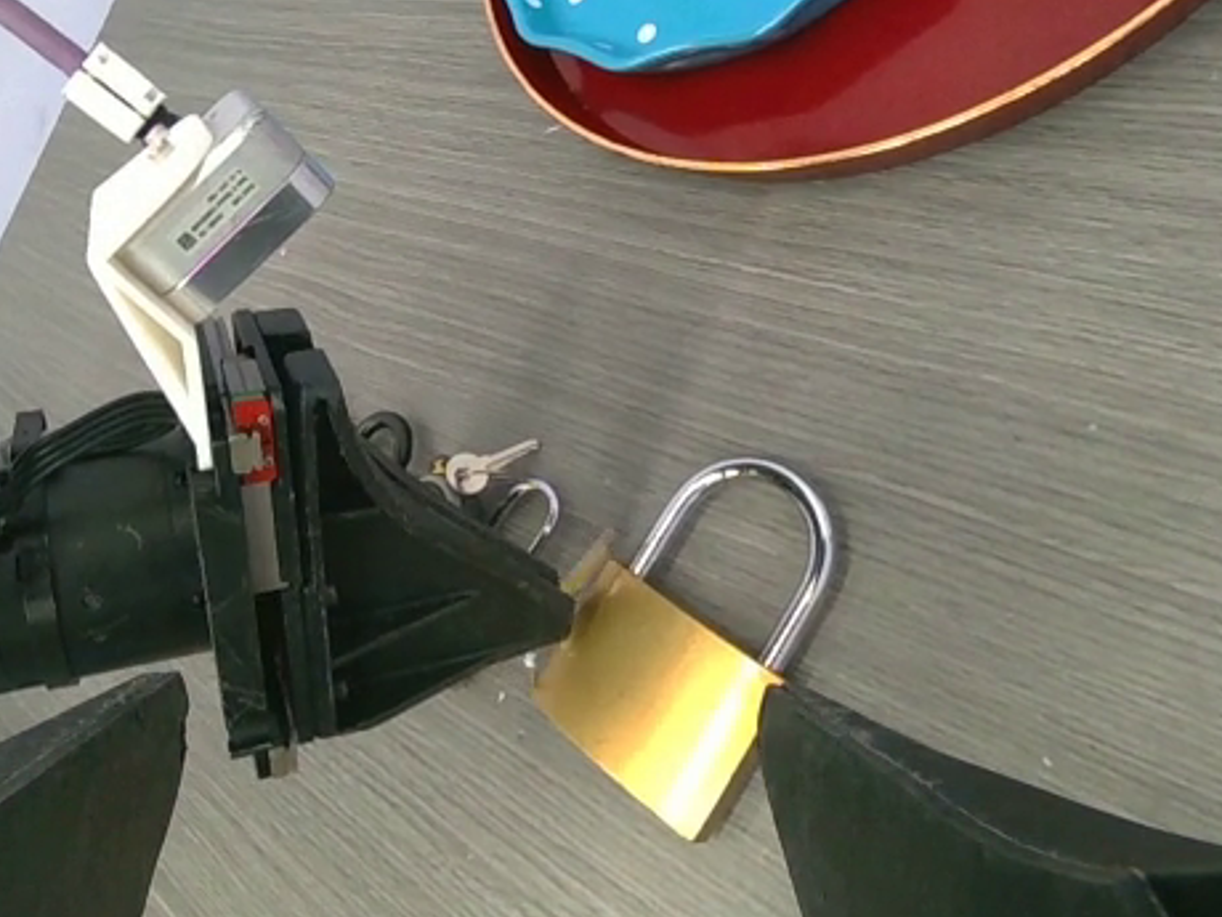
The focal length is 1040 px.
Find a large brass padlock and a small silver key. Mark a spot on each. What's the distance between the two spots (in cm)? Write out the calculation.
Large brass padlock: pixel (649, 689), depth ≈ 30.2 cm
Small silver key: pixel (471, 474), depth ≈ 35.6 cm
Difference across the image ≈ 7.8 cm
Depth difference = 35.6 - 30.2 = 5.4 cm
Distance = √(difference across the image² + depth difference²) = √(7.8² + 5.4²) = 9.5 cm
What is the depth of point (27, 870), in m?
0.091
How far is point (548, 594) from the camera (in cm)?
27.8
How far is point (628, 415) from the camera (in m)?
0.324
